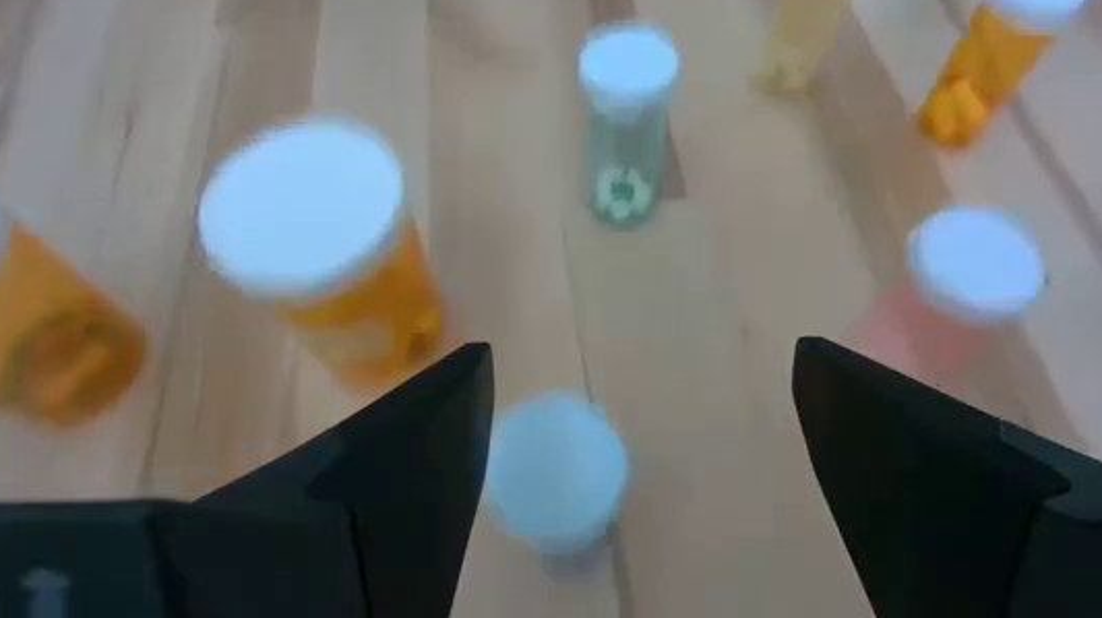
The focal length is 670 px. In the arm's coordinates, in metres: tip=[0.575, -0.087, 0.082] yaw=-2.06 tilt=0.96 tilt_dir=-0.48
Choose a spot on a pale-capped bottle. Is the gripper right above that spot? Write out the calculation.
Pale-capped bottle: at (557, 470)
Spot straight below the gripper: (622, 500)
Gap right in the picture ≈ -0.015 m
Gap up in the picture ≈ -0.010 m (measured in the arm's xy plane; from this camera angle, the point appears above the landing spot)
Picture right, in the arm's axes = (cos(yaw), sin(yaw)) = (cos(-2.06), sin(-2.06)) = (-0.470, -0.883)
Picture up, in the arm's axes = (-sin(yaw), cos(yaw)) = (0.883, -0.470)
Move = gap right × picture right + gap up × picture up = -0.015 × (-0.470, -0.883) + (-0.010) × (0.883, -0.470) = (-0.002, 0.018) m
Target = tip + move = (0.575, -0.087) + (-0.002, 0.018) = (0.573, -0.069) m
Distance to move = √((-0.002)² + 0.018²) = 0.018 m
Lined up (within 0.02 m)? 0.018 < 0.02, so yes
